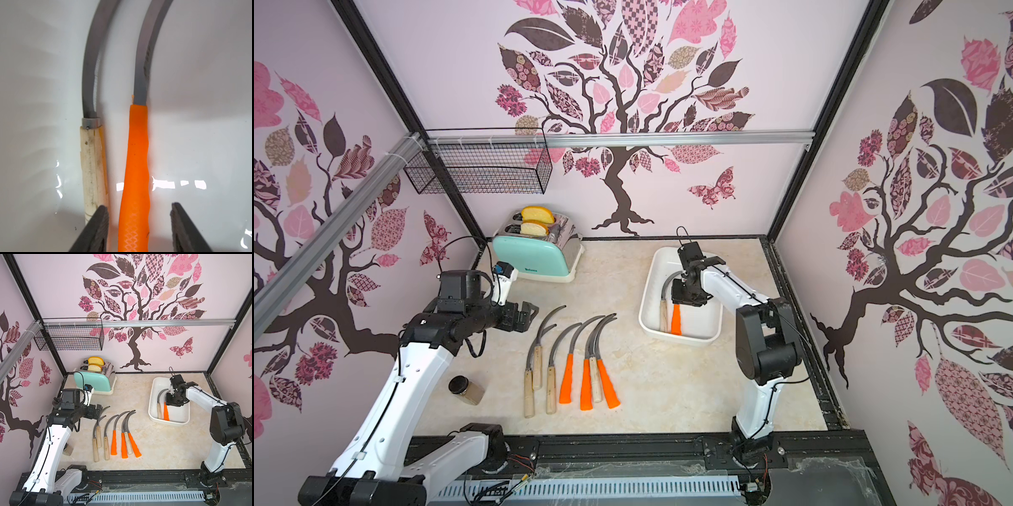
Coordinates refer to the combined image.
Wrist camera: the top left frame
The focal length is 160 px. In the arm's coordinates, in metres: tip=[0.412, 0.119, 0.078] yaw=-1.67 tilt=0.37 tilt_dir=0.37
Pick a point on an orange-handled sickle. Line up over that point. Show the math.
Orange-handled sickle: pixel (135, 182)
Going straight down, the gripper lands at: (151, 176)
Gap right in the picture ≈ -0.013 m
Gap up in the picture ≈ -0.004 m
Picture right, in the arm's axes = (cos(yaw), sin(yaw)) = (cos(-1.67), sin(-1.67)) = (-0.099, -0.995)
Picture up, in the arm's axes = (-sin(yaw), cos(yaw)) = (0.995, -0.099)
Move = gap right × picture right + gap up × picture up = -0.013 × (-0.099, -0.995) + (-0.004) × (0.995, -0.099) = (-0.003, 0.013) m
New position = tip + move = (0.412, 0.119) + (-0.003, 0.013) = (0.409, 0.132) m
Distance to move = √((-0.003)² + 0.013²) = 0.013 m
Lined up to begin with (within 0.02 m)? 0.013 < 0.02, so yes
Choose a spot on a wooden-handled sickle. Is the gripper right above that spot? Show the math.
Wooden-handled sickle: pixel (92, 163)
Going straight down, the gripper lands at: (151, 176)
Gap right in the picture ≈ -0.052 m
Gap up in the picture ≈ 0.009 m
Picture right, in the arm's axes = (cos(yaw), sin(yaw)) = (cos(-1.67), sin(-1.67)) = (-0.099, -0.995)
Picture up, in the arm's axes = (-sin(yaw), cos(yaw)) = (0.995, -0.099)
Move = gap right × picture right + gap up × picture up = -0.052 × (-0.099, -0.995) + 0.009 × (0.995, -0.099) = (0.014, 0.051) m
New position = tip + move = (0.412, 0.119) + (0.014, 0.051) = (0.426, 0.170) m
Distance to move = √(0.014² + 0.051²) = 0.053 m
Lined up (within 0.02 m)? 0.053 ≥ 0.02, so no
